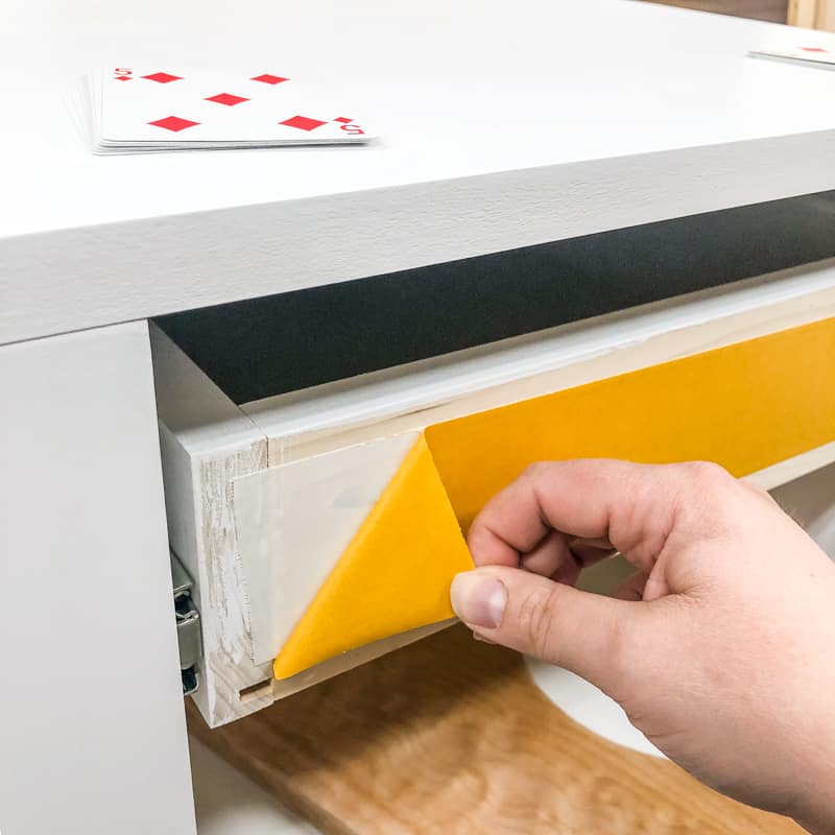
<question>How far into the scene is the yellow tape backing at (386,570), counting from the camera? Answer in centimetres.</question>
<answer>42.1 cm.</answer>
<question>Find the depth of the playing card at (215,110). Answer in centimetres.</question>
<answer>41.3 cm.</answer>
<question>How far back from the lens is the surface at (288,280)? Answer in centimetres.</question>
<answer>37.0 cm.</answer>
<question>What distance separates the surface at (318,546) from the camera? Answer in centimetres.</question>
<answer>41.2 cm.</answer>
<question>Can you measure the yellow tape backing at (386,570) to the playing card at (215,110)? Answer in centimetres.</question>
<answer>14.6 cm.</answer>
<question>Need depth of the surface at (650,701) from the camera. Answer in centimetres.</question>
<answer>41.6 cm.</answer>
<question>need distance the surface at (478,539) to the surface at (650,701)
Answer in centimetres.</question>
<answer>7.7 cm.</answer>
